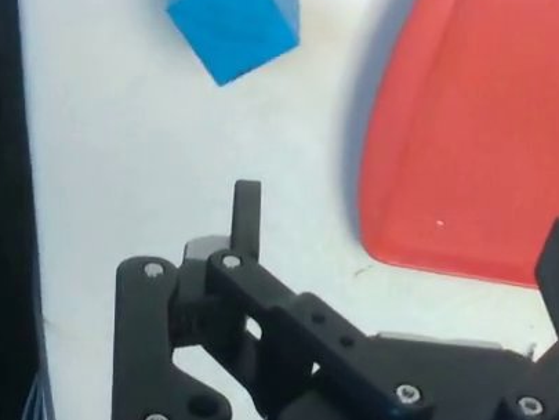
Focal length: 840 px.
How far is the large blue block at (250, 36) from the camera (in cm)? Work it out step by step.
True size ≈ 5.8 cm
Edges: (184, 36), (300, 36)
Size in pixels = 300 - 184 = 116 px
Distance from the camera = focal length × true size / size in pixels = 840 × 5.8 / 116 = 42.0 cm
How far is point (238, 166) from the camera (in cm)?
53.7
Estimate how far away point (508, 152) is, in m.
0.523
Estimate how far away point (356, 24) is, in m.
0.468
